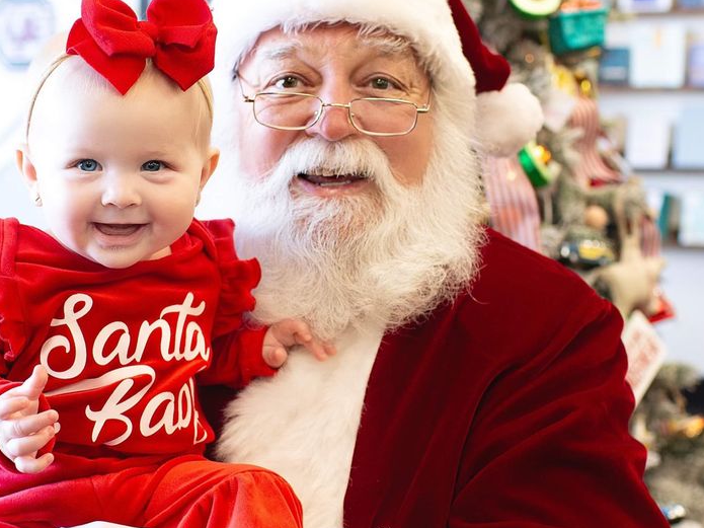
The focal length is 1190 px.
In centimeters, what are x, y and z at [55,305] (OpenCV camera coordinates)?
(-33, 5, 132)

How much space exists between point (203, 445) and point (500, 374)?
1.40 feet

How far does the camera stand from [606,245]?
111 inches

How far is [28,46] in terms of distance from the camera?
3515 mm

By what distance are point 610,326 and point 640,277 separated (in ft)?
3.93

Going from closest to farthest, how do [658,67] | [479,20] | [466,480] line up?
[466,480] < [479,20] < [658,67]

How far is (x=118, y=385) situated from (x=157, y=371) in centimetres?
6

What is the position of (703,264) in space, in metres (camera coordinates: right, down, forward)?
(2.06, 0.00, 7.15)

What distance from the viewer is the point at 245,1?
1793mm

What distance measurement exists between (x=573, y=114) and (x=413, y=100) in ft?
4.36

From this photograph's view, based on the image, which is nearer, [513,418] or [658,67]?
[513,418]

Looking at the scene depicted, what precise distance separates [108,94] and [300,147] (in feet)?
1.44

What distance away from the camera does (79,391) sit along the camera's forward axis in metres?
1.31

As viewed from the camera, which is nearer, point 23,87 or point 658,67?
point 23,87

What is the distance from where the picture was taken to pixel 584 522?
1.51 m

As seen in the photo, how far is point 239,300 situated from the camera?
60.6 inches

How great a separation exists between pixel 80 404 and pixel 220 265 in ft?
0.97

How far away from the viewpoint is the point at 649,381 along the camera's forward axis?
281 centimetres

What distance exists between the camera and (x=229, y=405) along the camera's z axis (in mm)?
1659

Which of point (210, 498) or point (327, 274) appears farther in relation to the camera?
point (327, 274)

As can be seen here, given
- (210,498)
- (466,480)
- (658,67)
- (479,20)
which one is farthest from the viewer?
(658,67)

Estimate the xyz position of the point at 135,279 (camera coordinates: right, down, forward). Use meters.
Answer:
(-0.25, 0.02, 1.38)

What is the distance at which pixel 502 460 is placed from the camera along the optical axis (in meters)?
1.53
